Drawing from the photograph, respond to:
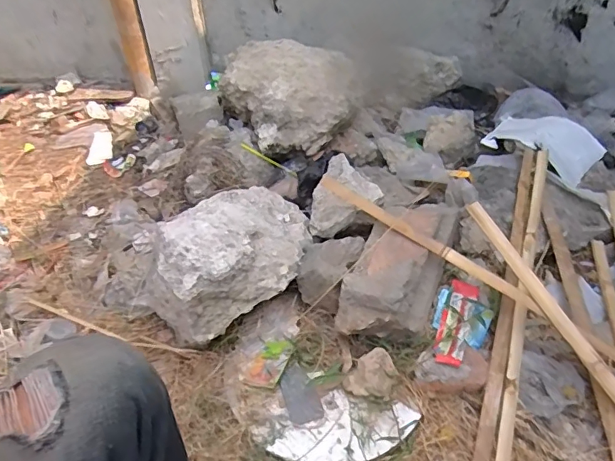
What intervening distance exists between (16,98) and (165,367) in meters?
1.21

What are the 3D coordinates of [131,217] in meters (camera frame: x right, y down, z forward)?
(-0.441, -0.034, 1.201)

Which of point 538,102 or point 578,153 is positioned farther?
point 538,102

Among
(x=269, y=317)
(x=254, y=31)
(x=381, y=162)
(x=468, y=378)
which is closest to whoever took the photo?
(x=468, y=378)

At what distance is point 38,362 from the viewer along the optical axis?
351 millimetres

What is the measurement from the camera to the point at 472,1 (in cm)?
132.8

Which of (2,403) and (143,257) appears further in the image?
(143,257)

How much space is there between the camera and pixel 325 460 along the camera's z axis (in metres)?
0.78

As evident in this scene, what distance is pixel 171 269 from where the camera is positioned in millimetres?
825

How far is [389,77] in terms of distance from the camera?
1.37 m

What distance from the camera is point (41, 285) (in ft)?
3.44

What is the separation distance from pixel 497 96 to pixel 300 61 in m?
0.64

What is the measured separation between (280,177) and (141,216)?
0.36 m

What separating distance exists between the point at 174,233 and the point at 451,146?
74.3 centimetres

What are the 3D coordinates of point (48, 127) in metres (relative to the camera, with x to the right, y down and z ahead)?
(-0.785, -0.312, 1.451)

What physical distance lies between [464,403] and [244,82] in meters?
0.92

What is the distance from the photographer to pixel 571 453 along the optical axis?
29.83 inches

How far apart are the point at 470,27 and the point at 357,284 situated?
3.062 feet

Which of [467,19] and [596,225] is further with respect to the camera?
[467,19]

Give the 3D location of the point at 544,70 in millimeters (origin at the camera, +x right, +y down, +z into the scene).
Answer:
(712, -481, 1437)

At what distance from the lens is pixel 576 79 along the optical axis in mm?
1434

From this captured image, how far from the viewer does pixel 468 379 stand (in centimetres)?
84.6

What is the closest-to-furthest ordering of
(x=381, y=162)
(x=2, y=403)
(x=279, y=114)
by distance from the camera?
1. (x=2, y=403)
2. (x=279, y=114)
3. (x=381, y=162)
